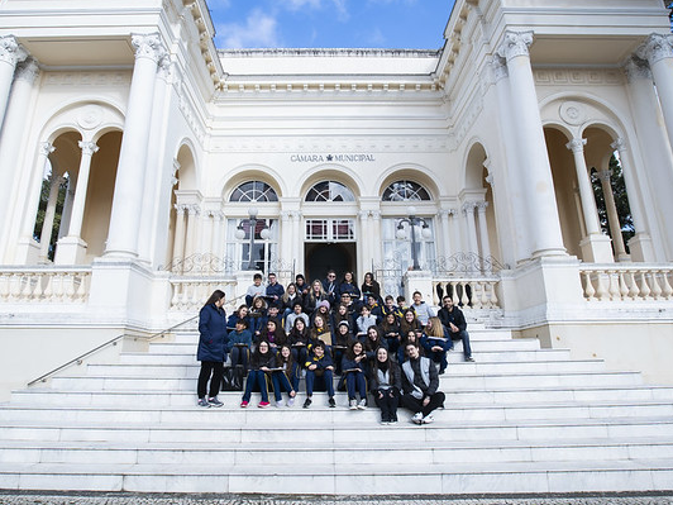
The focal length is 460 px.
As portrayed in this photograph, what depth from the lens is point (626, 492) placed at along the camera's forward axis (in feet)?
14.8

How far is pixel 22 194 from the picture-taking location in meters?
11.0

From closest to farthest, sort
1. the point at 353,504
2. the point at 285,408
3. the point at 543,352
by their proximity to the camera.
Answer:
the point at 353,504 < the point at 285,408 < the point at 543,352

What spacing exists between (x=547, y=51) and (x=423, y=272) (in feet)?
22.1

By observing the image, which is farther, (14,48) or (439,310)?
(14,48)

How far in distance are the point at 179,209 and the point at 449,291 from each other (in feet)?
27.4

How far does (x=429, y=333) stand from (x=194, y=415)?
3731 mm

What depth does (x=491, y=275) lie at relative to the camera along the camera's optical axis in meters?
11.3

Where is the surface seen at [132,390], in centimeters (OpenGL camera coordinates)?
(-313, -209, -714)

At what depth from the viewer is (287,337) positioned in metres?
7.10

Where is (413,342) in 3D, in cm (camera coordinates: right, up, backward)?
(101, -118, -630)

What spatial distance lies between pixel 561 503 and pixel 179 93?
11.6 metres

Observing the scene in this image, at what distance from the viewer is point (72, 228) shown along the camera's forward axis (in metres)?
11.9

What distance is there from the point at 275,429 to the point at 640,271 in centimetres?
874

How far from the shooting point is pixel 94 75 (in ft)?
39.1

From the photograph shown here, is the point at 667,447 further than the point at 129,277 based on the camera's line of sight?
No

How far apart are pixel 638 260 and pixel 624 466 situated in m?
9.06

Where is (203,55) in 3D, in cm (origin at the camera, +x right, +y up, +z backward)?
(-399, 589, -1328)

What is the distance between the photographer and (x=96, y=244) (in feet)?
45.8

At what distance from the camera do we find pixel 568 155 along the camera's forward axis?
1473 cm

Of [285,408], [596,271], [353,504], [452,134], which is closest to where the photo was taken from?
[353,504]

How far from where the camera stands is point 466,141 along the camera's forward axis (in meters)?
14.1

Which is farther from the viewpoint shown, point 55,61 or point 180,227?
point 180,227
